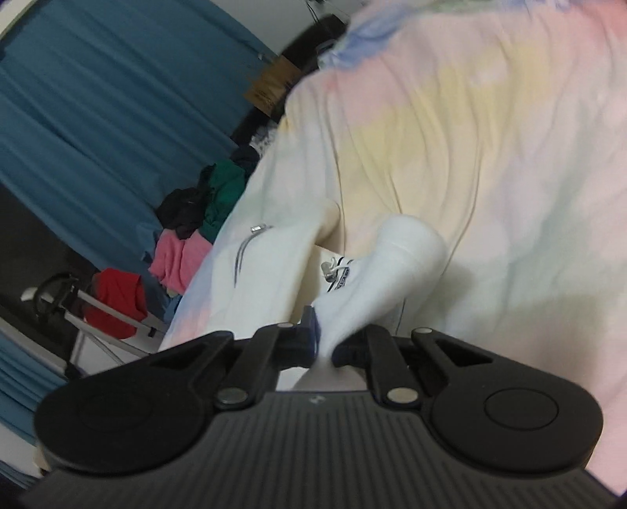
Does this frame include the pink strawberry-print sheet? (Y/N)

N

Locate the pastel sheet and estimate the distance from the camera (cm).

column 490, row 137, 23.6 cm

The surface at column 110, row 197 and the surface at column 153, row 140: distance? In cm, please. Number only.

38.1

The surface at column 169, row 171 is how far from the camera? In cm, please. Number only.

135.9

